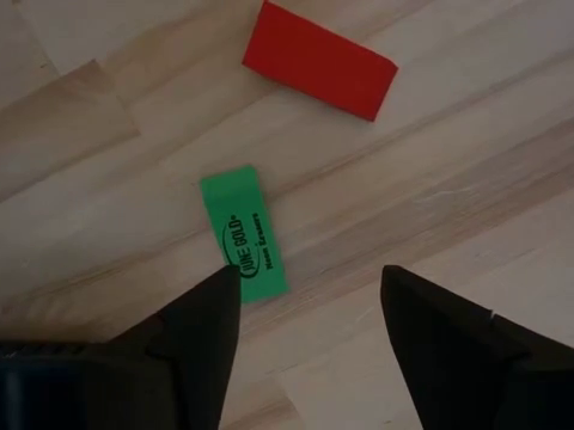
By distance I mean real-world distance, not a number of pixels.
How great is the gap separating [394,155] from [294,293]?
0.215 feet

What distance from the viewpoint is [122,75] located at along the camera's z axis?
4.90 inches

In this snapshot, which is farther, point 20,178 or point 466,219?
point 466,219

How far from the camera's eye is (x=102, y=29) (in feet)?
0.393

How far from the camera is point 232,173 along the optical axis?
13.4 cm

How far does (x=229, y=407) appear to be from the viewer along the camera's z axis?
0.168 m

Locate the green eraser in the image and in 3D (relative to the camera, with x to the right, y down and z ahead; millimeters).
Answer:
(243, 232), at (-16, 6, 140)

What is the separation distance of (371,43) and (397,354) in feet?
0.325

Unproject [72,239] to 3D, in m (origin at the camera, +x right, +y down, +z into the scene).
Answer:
(-0.078, 0.009, 0.138)

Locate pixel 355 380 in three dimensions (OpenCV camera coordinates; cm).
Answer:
(3.1, 7.4, 17.2)

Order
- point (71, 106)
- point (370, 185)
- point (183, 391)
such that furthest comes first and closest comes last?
point (370, 185)
point (71, 106)
point (183, 391)

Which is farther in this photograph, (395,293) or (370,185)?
(370,185)

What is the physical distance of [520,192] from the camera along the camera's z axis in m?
0.155

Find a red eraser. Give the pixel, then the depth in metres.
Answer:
(319, 60), 0.125 metres

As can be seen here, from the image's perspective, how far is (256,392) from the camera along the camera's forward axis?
16.8cm

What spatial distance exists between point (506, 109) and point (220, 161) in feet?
0.350

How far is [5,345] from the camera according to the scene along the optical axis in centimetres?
14.3

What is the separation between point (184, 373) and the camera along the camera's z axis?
0.061 m

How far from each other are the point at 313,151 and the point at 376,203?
1.26 inches
